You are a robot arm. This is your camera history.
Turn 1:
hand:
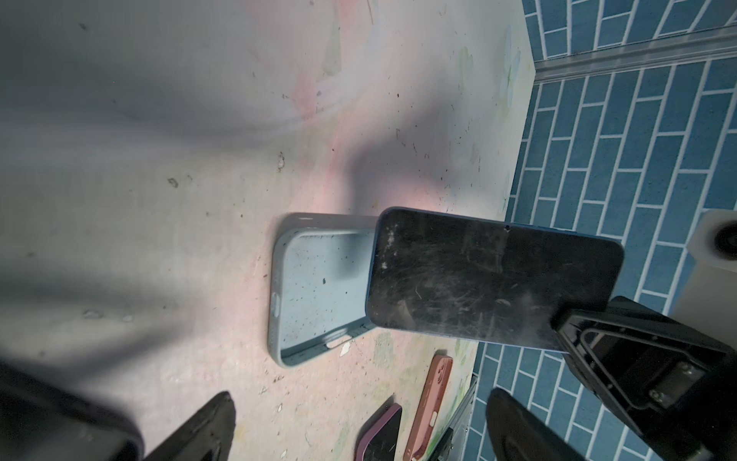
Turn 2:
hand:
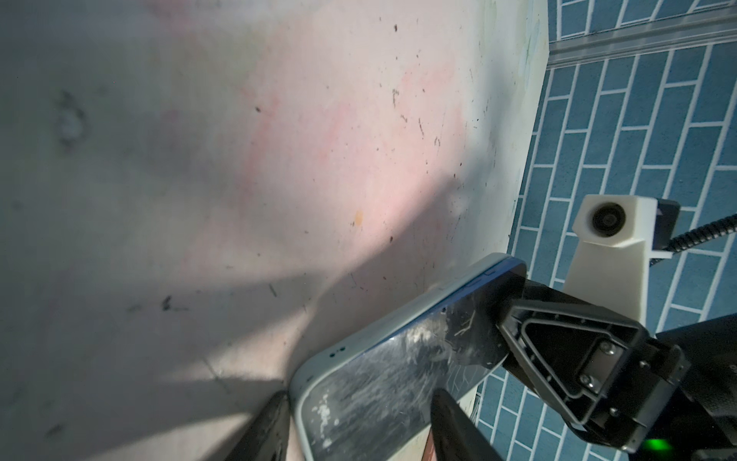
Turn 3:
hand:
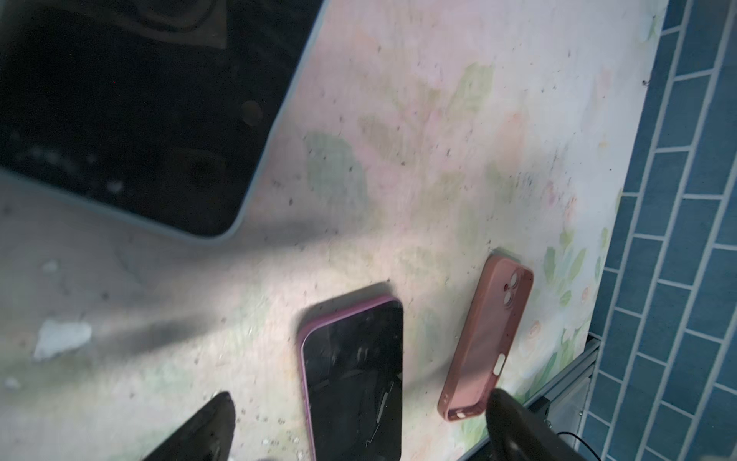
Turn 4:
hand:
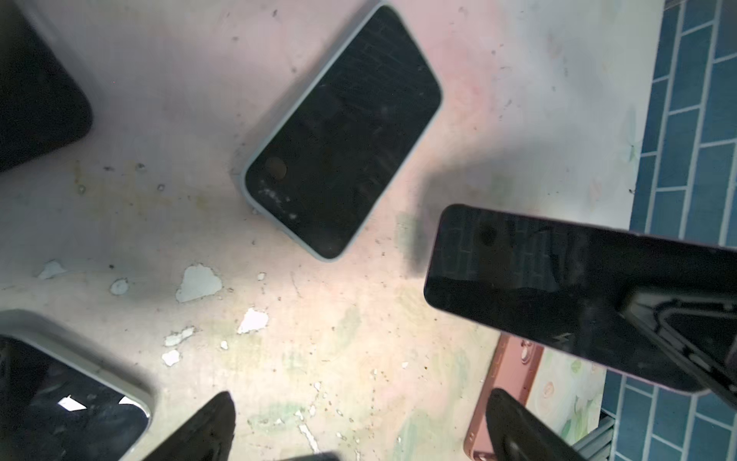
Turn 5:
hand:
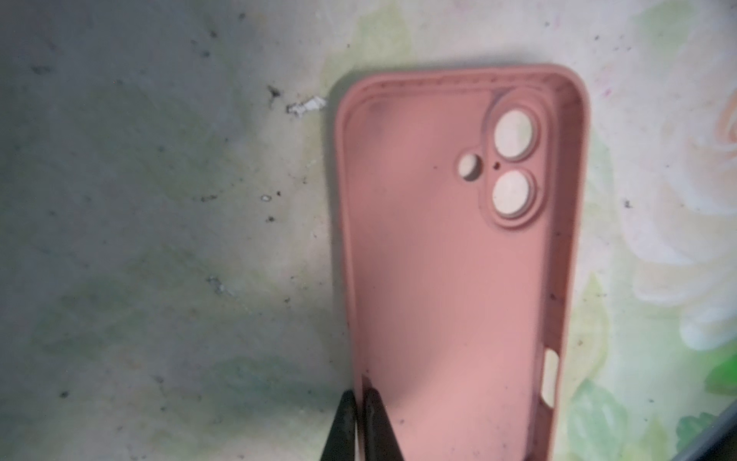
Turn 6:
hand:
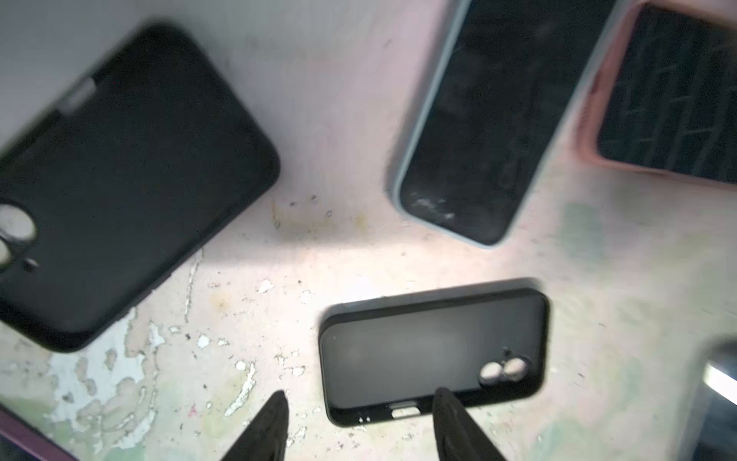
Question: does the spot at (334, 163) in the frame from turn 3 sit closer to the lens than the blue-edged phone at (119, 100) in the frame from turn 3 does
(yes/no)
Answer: no

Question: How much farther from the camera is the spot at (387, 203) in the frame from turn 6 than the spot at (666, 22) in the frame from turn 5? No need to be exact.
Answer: 6 centimeters

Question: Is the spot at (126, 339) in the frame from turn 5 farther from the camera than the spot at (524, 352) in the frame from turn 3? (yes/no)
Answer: no

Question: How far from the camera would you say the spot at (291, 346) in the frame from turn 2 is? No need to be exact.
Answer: roughly 10 centimeters

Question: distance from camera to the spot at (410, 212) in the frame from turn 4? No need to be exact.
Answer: roughly 20 centimeters

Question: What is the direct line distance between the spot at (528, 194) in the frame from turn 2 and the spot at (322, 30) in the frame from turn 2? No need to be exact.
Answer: roughly 62 centimeters

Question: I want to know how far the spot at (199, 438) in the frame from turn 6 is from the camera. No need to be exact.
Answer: roughly 17 centimeters

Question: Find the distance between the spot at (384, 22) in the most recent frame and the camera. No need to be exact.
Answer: roughly 12 centimeters

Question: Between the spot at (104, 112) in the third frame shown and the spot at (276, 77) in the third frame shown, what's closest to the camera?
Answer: the spot at (104, 112) in the third frame shown

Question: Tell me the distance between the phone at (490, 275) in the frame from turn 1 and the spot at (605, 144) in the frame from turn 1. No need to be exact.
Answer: roughly 63 centimeters

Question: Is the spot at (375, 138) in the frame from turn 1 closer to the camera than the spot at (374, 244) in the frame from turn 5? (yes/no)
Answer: no

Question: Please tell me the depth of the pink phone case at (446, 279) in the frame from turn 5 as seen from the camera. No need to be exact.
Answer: roughly 9 centimeters

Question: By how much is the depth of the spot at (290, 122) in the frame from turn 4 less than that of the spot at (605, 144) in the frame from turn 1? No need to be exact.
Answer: 40 centimeters

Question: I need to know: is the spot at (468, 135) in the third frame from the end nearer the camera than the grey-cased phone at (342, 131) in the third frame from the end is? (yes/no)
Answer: no

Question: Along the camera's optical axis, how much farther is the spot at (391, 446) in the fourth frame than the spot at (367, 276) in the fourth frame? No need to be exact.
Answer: roughly 3 centimeters

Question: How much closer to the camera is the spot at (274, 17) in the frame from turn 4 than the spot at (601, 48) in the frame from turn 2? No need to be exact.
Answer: 33 centimeters

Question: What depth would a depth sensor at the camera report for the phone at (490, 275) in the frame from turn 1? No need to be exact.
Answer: roughly 14 centimeters

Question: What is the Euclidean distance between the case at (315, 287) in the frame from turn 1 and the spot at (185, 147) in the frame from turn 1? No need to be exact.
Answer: roughly 9 centimeters

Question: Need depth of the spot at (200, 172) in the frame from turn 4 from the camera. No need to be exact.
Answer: roughly 13 centimeters

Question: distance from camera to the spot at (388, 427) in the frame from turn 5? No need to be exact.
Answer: roughly 7 centimeters

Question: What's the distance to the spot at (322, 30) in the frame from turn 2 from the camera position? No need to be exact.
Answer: roughly 8 centimeters

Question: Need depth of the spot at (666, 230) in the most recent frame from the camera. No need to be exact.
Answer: roughly 17 centimeters

